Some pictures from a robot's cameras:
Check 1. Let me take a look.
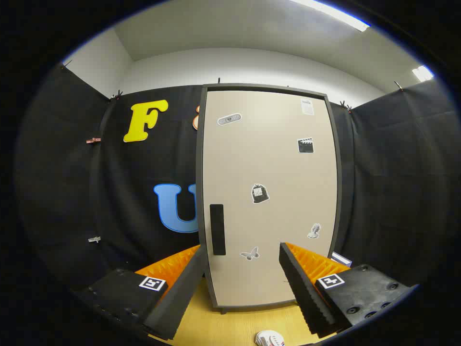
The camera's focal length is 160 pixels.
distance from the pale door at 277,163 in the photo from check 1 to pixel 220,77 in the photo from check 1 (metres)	0.889
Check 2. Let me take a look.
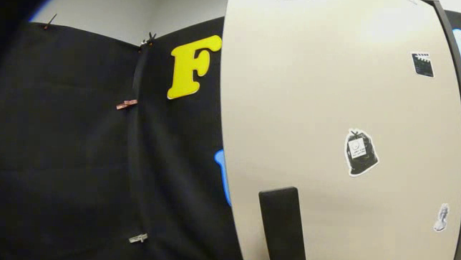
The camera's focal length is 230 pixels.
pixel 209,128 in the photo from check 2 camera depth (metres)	0.910
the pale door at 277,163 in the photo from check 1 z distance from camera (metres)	0.322
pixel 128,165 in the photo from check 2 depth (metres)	0.994
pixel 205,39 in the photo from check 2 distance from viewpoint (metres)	0.985
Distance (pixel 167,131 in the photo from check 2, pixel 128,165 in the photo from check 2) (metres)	0.255
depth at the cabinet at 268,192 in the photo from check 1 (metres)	0.319
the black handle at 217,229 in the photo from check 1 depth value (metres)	0.319
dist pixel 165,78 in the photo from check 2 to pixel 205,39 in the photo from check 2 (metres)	0.256
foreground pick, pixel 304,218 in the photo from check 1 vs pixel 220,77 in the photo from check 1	pixel 304,218 in the photo from check 1
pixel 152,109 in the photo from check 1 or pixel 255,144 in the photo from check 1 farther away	pixel 152,109 in the photo from check 1
